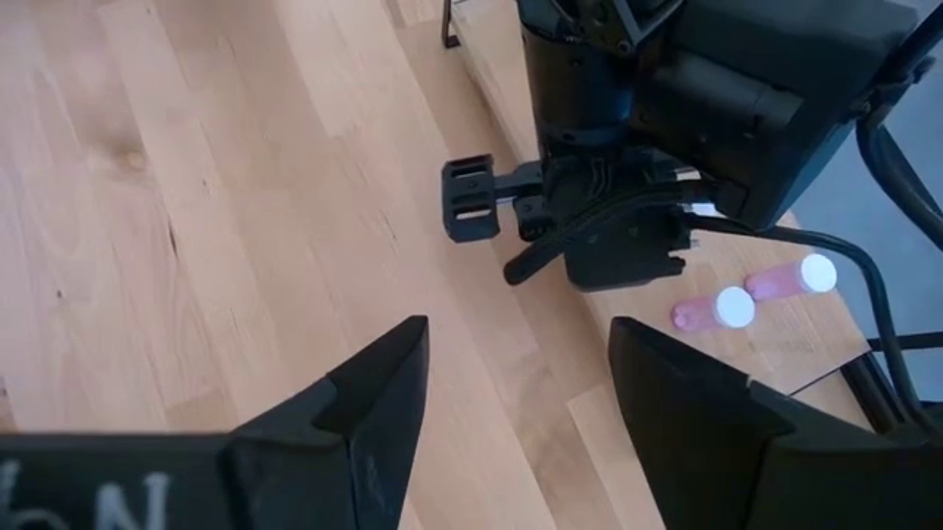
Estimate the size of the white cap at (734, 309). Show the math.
Physical size ≈ 2.6 cm
Edges: (734, 287), (734, 327)
Size in pixels = 327 - 287 = 40 px
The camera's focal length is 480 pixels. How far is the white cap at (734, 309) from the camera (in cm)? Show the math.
Depth = focal length · physical size / size in pixels = 480 · 2.6 / 40 = 31.2 cm
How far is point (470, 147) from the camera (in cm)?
42.8
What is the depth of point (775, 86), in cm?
14.4
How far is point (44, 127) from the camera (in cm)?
38.9
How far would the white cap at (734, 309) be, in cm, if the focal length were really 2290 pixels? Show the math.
Depth = focal length · physical size / size in pixels = 2290 · 2.6 / 40 = 148.8 cm
